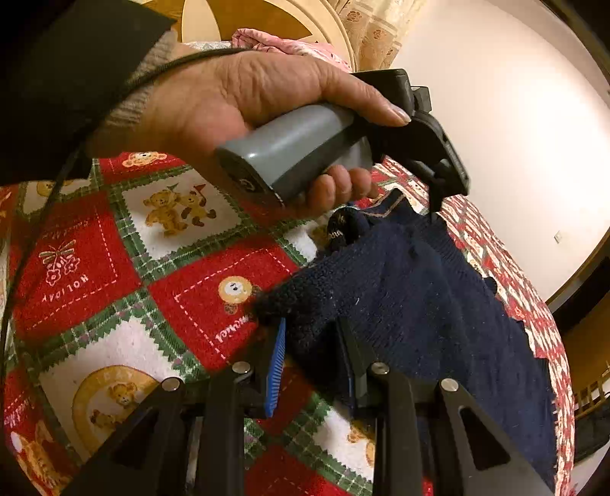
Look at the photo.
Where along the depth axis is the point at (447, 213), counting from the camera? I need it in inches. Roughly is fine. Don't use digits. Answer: Twenty-one inches.
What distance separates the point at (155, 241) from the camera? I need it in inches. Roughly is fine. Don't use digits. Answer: Five inches.
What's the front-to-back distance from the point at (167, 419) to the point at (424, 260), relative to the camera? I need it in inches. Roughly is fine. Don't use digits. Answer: Six inches.
